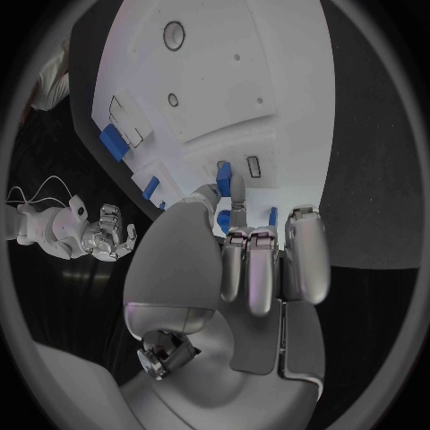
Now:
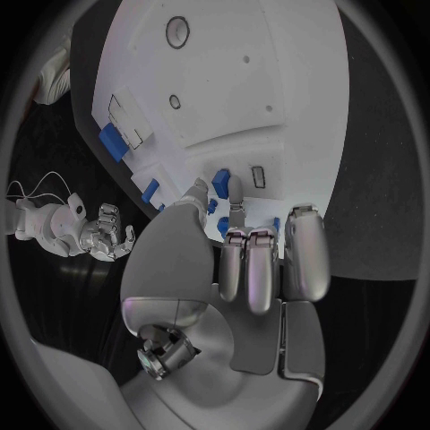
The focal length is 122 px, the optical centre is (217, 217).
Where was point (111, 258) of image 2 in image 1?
[113, 258]
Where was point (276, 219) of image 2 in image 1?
[273, 209]
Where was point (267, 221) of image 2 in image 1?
[264, 212]
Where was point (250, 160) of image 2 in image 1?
[245, 151]
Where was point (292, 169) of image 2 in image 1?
[285, 158]
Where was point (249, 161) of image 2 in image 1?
[244, 152]
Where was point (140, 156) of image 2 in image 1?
[140, 154]
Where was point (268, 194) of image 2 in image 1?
[263, 183]
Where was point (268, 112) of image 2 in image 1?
[259, 104]
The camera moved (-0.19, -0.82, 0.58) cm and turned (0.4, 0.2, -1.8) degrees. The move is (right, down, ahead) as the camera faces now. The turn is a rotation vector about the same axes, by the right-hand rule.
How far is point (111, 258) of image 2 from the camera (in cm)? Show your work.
In image 1: (113, 258)
Lens distortion: too large to triangulate
Depth ~ 21.3 cm
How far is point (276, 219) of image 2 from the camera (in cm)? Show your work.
In image 1: (273, 209)
Lens distortion: small
With the camera's turn undone = (273, 209) rotated by (-0.4, -0.2, 1.8) degrees = (273, 212)
Disparity in y = 212 - 219 = -7 px, too small to triangulate
Depth ~ 15.7 cm
